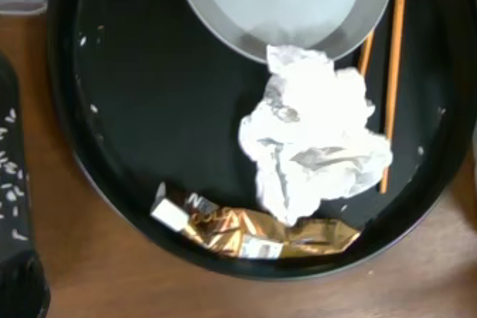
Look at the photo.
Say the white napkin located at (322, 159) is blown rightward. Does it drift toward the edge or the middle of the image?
The edge.
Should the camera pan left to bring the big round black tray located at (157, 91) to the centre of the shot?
Yes.
